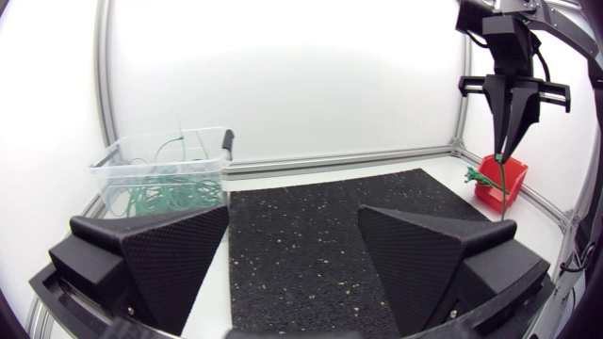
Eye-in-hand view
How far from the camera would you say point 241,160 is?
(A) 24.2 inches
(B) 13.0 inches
A
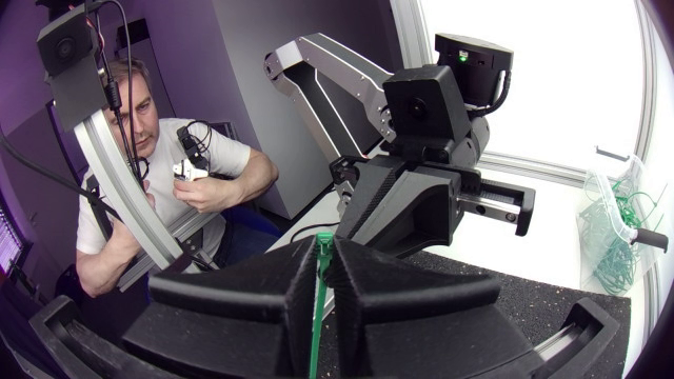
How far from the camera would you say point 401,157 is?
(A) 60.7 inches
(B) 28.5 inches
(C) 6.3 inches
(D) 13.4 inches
C
